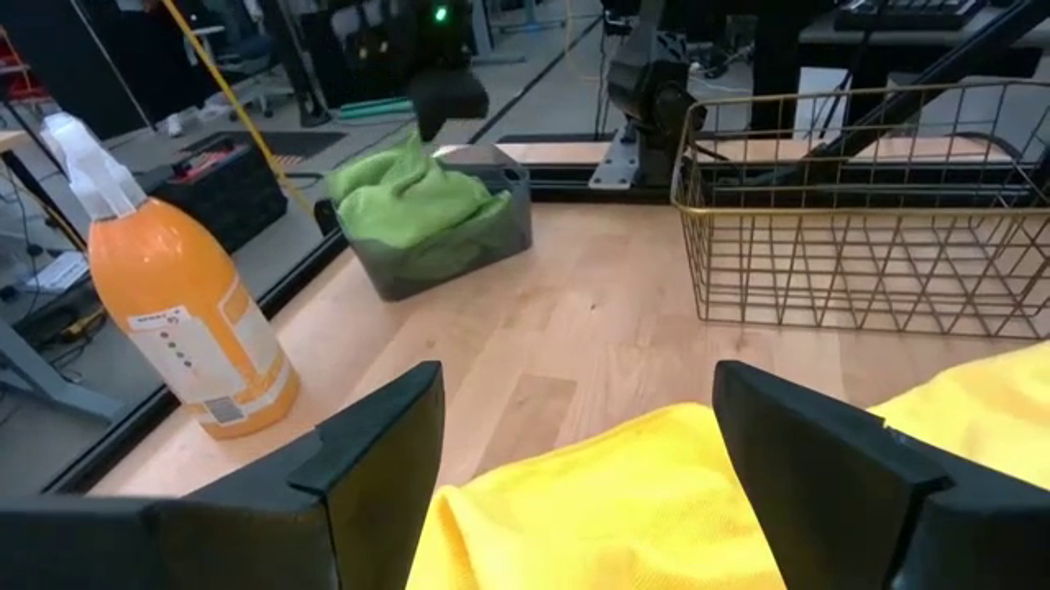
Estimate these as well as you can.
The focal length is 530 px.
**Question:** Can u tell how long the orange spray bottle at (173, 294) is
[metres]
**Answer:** Around 0.245 m long.

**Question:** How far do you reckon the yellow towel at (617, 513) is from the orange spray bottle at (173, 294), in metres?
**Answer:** About 0.324 m.

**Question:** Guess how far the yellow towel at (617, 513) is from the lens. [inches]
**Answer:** 12.3 in from the camera.

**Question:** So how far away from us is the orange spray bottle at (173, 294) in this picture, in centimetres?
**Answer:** Estimated at 35.7 cm.

